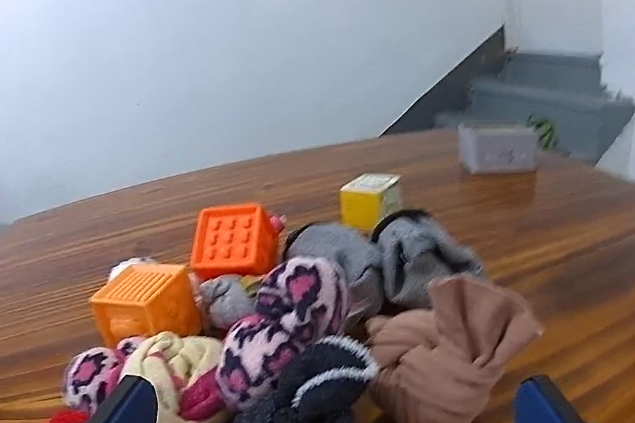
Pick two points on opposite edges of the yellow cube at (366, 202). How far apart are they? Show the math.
Real size ≈ 6.8 cm
Edge pixels: (339, 205), (402, 200)
Size in pixels = √((402 - 339)² + (205 - 200)²) = 63 px
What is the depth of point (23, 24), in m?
1.34
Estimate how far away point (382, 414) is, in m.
0.21
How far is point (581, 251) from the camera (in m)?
0.34
